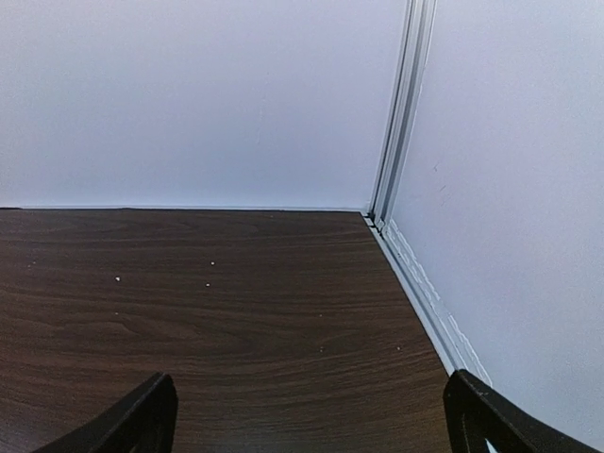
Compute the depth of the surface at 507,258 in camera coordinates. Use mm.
264 mm

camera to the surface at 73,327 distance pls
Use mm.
243 mm

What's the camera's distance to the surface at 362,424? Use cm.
21.3 cm

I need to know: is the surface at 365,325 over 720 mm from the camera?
no

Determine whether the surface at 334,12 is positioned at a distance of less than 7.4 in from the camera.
no

